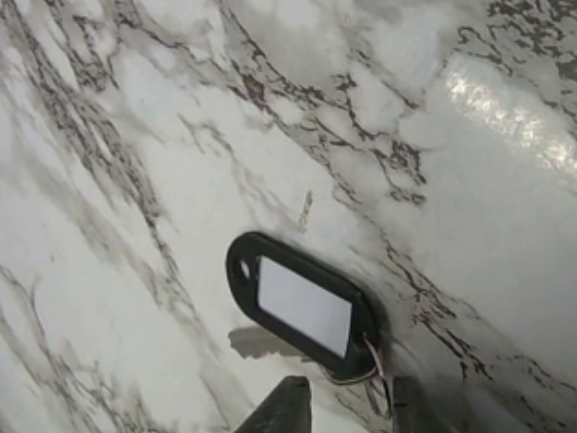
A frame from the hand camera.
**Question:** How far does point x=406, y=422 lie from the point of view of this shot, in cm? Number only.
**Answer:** 10.9

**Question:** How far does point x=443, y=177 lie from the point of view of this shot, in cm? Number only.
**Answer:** 13.0

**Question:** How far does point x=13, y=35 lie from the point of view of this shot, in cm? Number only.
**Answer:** 23.2

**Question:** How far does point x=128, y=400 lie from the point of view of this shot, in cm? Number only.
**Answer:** 24.7

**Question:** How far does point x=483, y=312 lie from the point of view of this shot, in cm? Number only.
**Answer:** 13.0

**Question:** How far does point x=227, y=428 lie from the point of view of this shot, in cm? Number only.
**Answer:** 20.6

